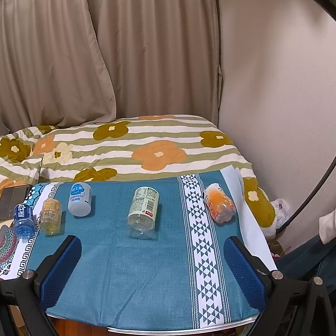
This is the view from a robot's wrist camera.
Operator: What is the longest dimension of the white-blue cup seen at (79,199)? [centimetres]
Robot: About 9.1 centimetres.
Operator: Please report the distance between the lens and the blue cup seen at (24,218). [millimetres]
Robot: I'd estimate 355 millimetres.
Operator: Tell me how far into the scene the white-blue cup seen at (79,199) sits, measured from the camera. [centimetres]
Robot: Close to 39.4 centimetres.
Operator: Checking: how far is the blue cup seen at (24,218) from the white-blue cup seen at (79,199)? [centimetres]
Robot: Roughly 17.1 centimetres in a straight line.
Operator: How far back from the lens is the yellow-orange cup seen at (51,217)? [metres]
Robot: Roughly 0.365 metres.
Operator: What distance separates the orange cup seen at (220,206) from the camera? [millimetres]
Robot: About 360 millimetres from the camera.
